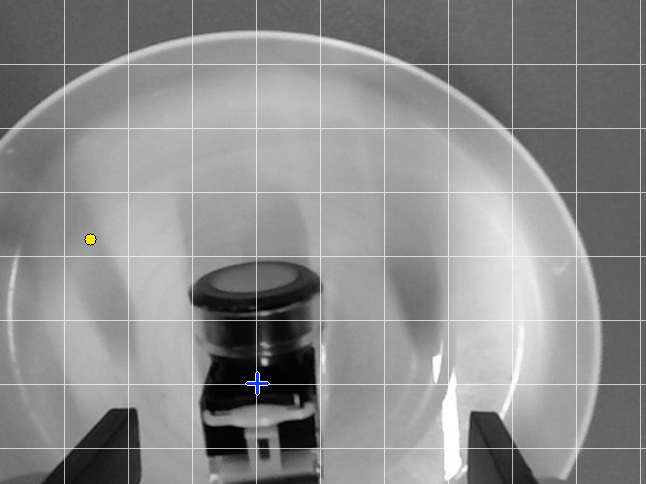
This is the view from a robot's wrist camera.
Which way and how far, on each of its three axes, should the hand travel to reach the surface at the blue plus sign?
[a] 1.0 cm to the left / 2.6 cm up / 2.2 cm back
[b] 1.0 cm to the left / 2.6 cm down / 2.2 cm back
[a]
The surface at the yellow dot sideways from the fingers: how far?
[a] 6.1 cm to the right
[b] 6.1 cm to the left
[b]
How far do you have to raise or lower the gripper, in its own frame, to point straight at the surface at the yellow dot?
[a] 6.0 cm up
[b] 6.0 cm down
[a]
